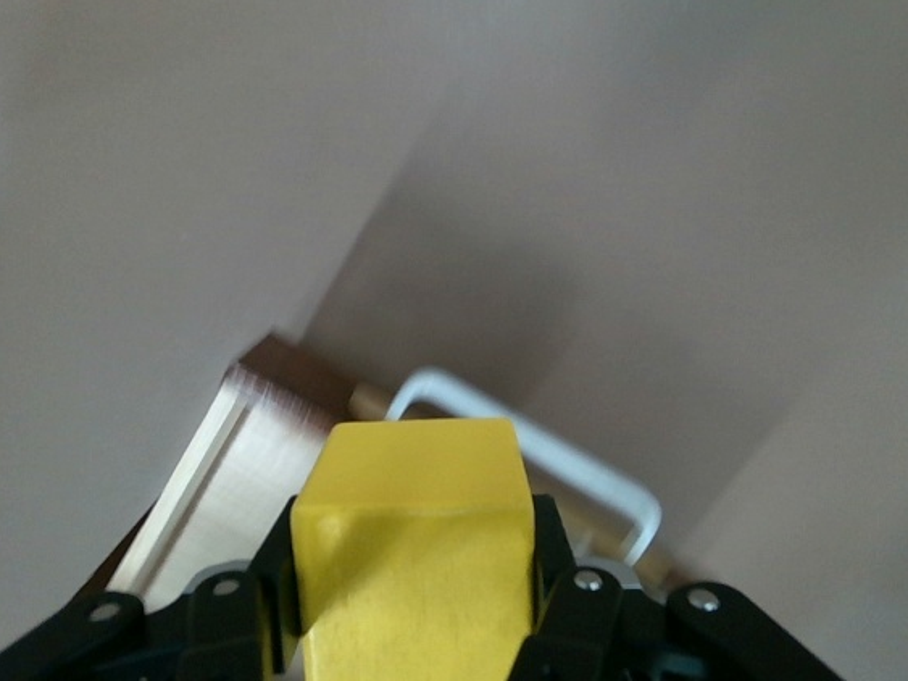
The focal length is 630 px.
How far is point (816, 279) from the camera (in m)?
0.455
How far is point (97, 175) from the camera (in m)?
0.440
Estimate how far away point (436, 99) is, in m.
0.426
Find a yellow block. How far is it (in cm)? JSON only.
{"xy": [412, 515], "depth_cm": 12.4}
